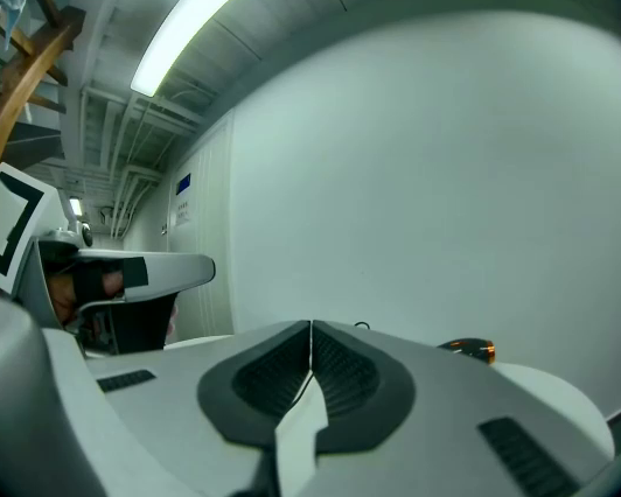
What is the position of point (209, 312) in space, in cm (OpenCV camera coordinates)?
(-53.1, 34.3, 84.2)

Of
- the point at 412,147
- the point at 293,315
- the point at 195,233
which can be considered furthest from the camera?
the point at 195,233

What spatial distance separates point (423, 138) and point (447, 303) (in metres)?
0.502

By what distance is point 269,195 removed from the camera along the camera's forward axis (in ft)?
2.216

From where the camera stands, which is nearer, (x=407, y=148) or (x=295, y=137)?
(x=407, y=148)

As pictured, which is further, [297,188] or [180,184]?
[180,184]

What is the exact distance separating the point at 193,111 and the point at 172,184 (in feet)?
1.987

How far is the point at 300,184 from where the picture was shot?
0.617 metres

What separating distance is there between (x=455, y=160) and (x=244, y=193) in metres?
0.804

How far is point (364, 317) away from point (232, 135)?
1.047m

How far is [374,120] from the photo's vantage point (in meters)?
0.497

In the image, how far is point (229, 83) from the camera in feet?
2.860

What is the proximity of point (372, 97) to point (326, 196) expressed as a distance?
0.419 meters

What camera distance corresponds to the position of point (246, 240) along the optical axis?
0.721 metres

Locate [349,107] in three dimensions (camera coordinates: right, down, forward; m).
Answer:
(0.146, -0.519, 0.530)

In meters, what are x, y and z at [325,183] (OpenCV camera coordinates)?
(0.050, -0.222, 0.577)

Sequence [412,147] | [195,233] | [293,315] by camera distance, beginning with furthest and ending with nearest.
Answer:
[195,233], [293,315], [412,147]

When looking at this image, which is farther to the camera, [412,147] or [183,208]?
[183,208]

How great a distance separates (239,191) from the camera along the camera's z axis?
0.749 meters

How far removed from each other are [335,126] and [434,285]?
62.2 centimetres

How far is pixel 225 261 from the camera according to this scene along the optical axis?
2.544ft

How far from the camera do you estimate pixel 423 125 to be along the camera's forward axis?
429mm

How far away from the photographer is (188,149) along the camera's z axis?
3.380ft
